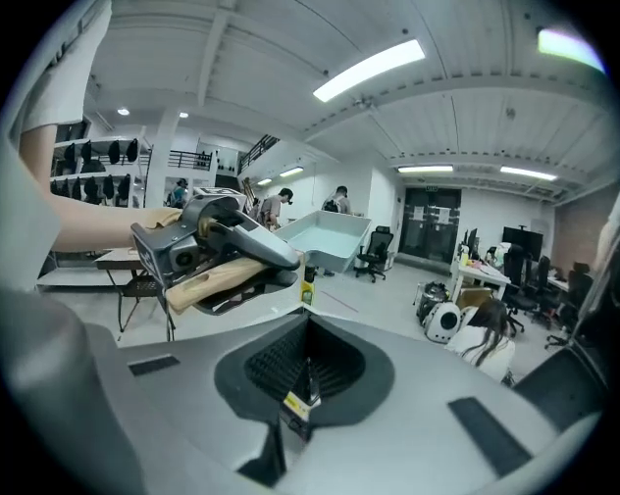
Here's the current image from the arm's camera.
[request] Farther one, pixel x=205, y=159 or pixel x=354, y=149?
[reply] pixel x=205, y=159
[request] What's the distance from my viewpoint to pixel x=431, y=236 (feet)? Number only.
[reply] 12.8
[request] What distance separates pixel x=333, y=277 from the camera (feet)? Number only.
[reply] 8.9
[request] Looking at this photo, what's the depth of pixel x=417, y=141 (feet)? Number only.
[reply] 6.8
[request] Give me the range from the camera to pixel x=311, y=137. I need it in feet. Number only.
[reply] 8.0
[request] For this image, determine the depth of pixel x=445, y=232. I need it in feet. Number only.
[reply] 11.6
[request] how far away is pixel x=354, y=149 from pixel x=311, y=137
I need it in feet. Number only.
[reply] 3.9
